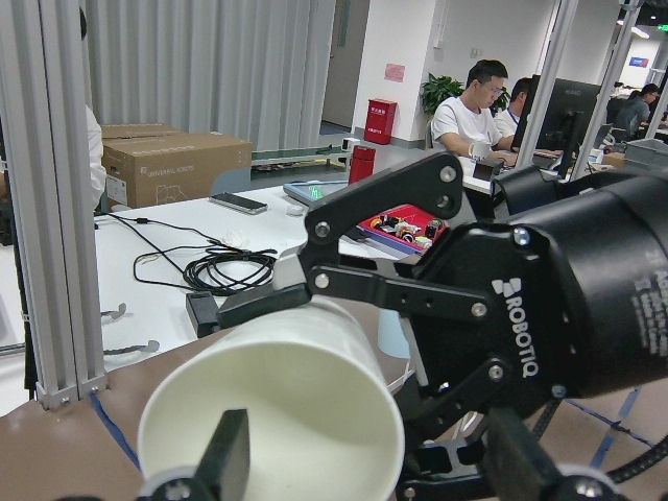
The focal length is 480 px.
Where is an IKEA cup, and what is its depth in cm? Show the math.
Location: (297, 365)
Edge pixels: (149, 398), (392, 398)
Size in the image = 392 − 149 = 243 px
Physical size ≈ 7.6 cm
Distance = focal length × physical size ÷ size in the image = 480 × 7.6 ÷ 243 = 15.0 cm
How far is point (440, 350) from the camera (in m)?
0.184
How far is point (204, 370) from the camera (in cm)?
15.7
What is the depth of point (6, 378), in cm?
66.2
